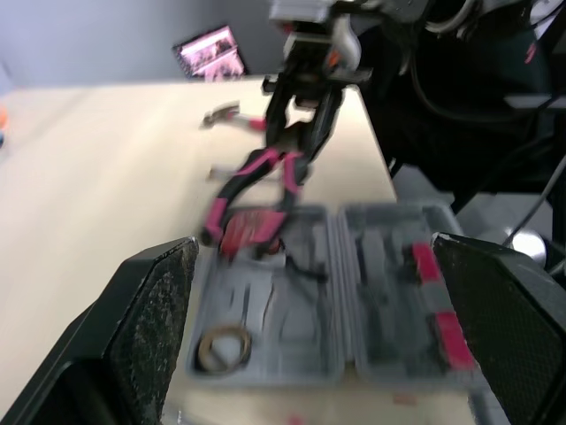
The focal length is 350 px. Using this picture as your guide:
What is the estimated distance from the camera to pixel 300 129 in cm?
32.0

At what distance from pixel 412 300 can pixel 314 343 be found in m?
0.10

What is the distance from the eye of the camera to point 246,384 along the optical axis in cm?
25.0

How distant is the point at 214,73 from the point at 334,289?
36.30 inches

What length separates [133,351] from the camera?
0.06 m

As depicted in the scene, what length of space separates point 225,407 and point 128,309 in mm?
213

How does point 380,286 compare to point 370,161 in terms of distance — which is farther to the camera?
point 370,161

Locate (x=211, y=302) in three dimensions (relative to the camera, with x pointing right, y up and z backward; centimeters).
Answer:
(-6.4, -7.7, -30.0)

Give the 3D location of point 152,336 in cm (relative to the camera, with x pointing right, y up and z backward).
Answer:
(-2.7, -2.5, -6.8)

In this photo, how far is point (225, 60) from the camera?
42.16 inches

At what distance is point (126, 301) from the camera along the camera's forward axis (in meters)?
0.06

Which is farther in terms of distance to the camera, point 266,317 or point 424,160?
point 424,160

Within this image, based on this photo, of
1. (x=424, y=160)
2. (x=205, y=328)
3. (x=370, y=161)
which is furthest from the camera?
(x=424, y=160)

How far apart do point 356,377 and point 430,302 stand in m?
0.09

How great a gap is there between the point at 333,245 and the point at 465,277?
252mm

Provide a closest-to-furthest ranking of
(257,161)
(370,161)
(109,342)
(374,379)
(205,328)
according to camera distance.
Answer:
1. (109,342)
2. (374,379)
3. (205,328)
4. (257,161)
5. (370,161)

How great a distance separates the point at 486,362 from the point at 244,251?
0.28 meters

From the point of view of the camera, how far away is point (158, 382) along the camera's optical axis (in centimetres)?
7.1

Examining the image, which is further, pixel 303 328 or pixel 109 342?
pixel 303 328

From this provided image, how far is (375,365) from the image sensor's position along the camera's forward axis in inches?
9.74

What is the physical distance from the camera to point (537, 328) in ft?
0.20

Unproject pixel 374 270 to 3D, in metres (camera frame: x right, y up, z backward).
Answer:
(0.081, -0.052, -0.317)

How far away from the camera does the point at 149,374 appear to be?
66 millimetres
